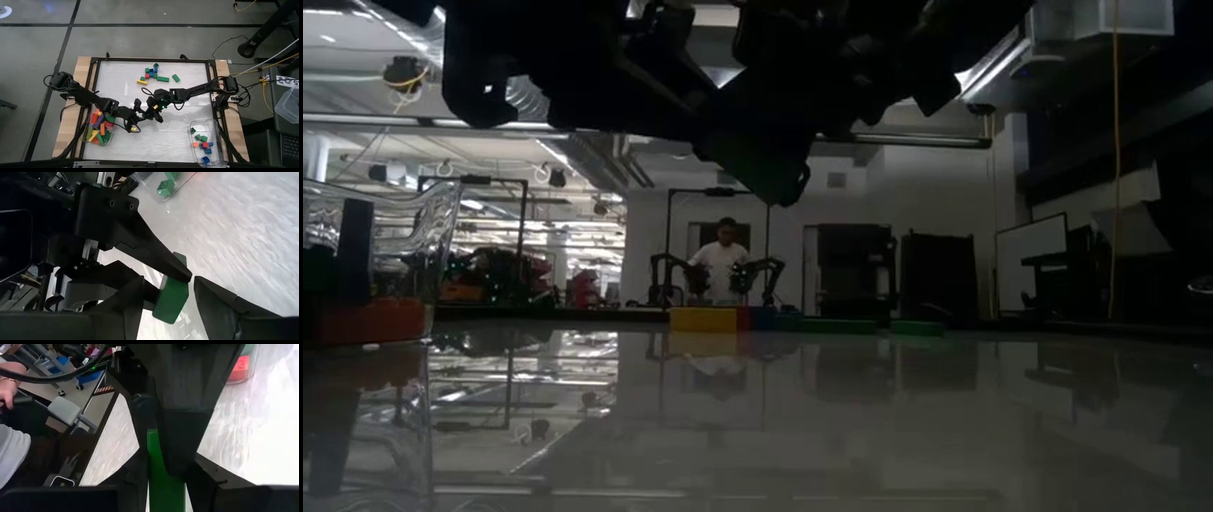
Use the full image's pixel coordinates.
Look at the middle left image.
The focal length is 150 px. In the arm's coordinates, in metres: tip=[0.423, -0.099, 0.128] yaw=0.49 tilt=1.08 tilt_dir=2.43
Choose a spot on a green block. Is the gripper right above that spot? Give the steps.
Green block: at (172, 299)
Going straight down, the gripper lands at: (164, 283)
Gap right in the image ≈ 0.009 m
Gap up in the image ≈ -0.015 m
Image right, in the arm's axes = (cos(yaw), sin(yaw)) = (cos(0.49), sin(0.49)) = (0.882, 0.471)
Image up, in the arm's axes = (-sin(yaw), cos(yaw)) = (-0.471, 0.882)
Move = gap right × image right + gap up × image up = 0.009 × (0.882, 0.471) + (-0.015) × (-0.471, 0.882) = (0.015, -0.009) m
New position = tip + move = (0.423, -0.099) + (0.015, -0.009) = (0.438, -0.108) m
Length of the move = √(0.015² + (-0.009)²) = 0.017 m
Lined up (within 0.02 m)? 0.017 < 0.02, so yes
